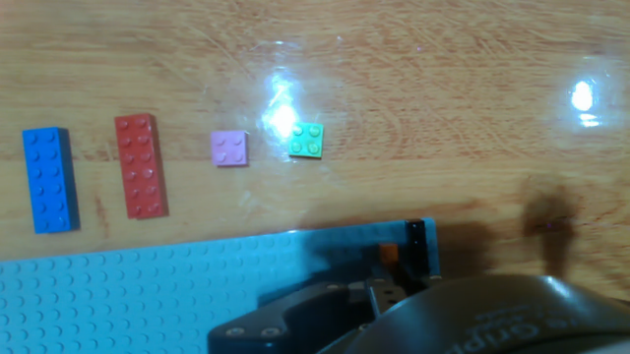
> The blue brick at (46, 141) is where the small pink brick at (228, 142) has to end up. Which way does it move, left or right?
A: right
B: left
B
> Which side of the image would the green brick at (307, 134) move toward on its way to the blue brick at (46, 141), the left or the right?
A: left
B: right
A
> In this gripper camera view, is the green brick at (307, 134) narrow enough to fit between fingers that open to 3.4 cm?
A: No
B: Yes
B
